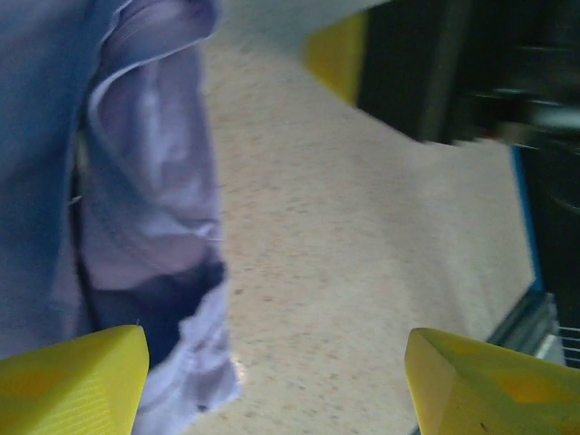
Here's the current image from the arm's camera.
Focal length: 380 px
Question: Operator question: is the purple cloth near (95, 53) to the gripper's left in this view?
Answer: yep

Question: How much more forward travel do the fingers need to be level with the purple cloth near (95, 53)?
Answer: 10.2 centimetres

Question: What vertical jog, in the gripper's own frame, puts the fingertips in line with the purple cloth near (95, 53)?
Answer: up by 5.9 centimetres

